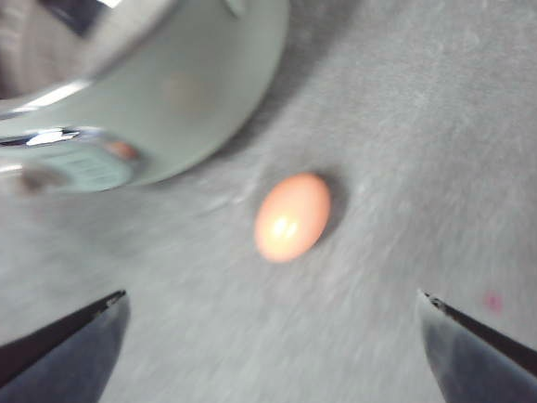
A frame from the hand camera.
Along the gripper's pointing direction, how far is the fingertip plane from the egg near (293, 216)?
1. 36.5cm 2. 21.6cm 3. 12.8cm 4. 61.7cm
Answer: 3
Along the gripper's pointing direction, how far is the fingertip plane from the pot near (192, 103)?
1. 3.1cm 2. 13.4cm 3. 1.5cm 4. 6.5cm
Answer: 2
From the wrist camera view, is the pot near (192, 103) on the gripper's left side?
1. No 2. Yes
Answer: 2
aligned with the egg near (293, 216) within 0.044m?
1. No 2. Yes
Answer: 2
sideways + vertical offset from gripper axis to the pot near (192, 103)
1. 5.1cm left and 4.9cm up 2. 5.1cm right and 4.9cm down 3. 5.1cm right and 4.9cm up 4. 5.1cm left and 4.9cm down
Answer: 1
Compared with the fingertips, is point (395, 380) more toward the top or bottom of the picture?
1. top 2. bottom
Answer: 2
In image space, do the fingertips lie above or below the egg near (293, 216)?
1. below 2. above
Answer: 1
